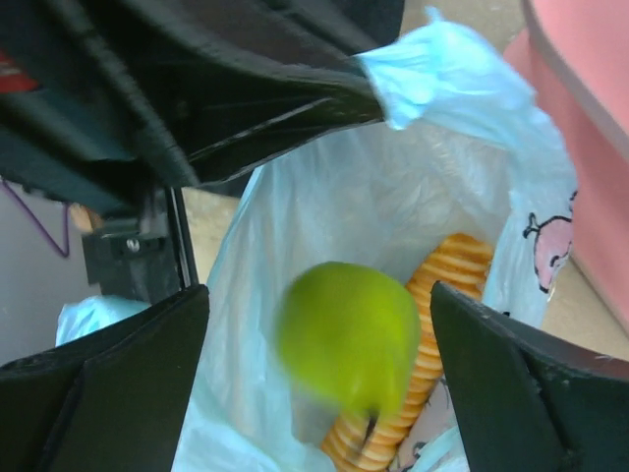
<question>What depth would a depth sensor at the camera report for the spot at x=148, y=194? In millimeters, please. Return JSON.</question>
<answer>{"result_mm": 118}</answer>
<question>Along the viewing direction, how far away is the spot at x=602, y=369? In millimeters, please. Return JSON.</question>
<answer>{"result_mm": 63}</answer>
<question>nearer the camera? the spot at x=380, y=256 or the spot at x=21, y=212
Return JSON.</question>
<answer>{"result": "spot at x=380, y=256"}</answer>
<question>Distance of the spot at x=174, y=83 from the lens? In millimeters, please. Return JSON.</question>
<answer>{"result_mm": 100}</answer>
